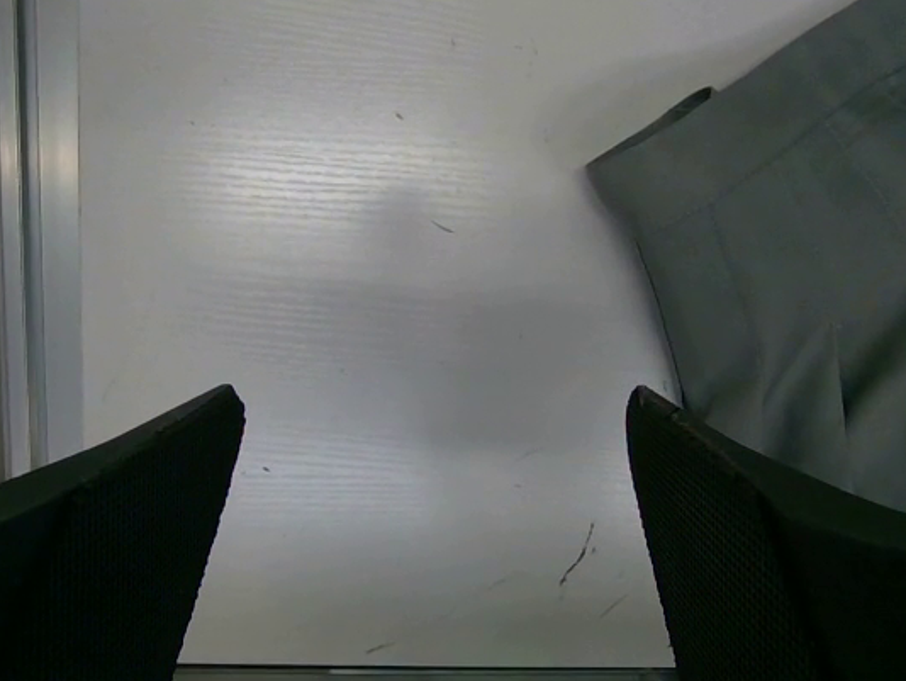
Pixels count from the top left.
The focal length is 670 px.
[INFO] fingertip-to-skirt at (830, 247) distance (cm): 27
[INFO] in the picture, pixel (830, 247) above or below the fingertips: above
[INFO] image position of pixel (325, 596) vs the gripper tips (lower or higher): lower
